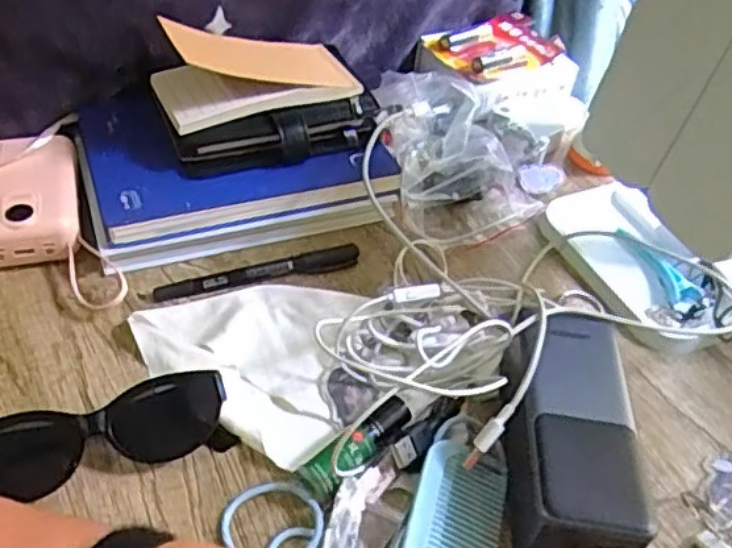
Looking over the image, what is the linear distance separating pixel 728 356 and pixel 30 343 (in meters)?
0.428

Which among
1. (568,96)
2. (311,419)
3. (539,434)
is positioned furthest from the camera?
(568,96)

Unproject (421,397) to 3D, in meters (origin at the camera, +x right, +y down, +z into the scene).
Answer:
(0.031, 0.070, 0.446)

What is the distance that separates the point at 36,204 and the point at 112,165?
6.3 centimetres

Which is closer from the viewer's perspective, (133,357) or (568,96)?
(133,357)

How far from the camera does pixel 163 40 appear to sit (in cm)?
52.4

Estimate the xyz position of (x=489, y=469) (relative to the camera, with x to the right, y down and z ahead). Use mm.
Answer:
(63, 101, 410)

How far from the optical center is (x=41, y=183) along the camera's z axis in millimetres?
484

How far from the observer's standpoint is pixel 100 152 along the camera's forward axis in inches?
20.57

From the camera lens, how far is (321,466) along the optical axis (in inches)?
15.26

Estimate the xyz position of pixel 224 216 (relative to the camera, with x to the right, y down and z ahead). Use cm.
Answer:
(-9.4, -3.8, 49.6)

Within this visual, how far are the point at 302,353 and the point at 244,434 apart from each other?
6.6 centimetres

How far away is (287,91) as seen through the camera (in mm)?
510

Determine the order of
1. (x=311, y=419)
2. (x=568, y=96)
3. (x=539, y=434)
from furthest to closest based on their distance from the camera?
(x=568, y=96)
(x=311, y=419)
(x=539, y=434)

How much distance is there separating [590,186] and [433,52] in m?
0.184

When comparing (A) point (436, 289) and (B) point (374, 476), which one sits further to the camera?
(A) point (436, 289)

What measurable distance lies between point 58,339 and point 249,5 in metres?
0.281

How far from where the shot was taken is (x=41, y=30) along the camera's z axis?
1.587 ft

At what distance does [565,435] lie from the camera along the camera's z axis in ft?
1.257

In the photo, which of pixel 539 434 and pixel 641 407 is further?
pixel 641 407

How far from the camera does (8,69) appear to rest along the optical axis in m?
0.490

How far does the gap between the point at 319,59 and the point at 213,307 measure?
0.205m

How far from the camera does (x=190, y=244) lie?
1.634 ft
